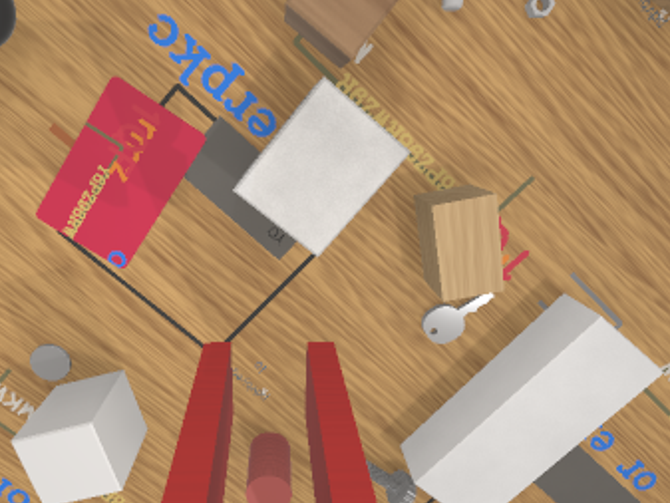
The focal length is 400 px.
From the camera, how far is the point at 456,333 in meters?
0.24

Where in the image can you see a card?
(120, 173)

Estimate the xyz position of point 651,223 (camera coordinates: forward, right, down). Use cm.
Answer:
(23.5, 16.1, -1.8)

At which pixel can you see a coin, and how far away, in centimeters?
(50,362), 21.1 centimeters

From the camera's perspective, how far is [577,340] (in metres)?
0.22

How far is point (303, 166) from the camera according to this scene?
0.530 feet

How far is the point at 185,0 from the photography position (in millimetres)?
163

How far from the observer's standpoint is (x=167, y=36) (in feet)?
0.55

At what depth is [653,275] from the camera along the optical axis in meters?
0.25

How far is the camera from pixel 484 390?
0.790ft

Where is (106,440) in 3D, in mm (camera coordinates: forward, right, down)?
(192, -115, 92)

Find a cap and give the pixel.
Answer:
(269,474)

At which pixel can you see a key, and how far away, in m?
(450,319), 0.234 m

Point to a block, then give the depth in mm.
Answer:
(321, 167), 163 mm

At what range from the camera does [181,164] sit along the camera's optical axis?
18.6 centimetres
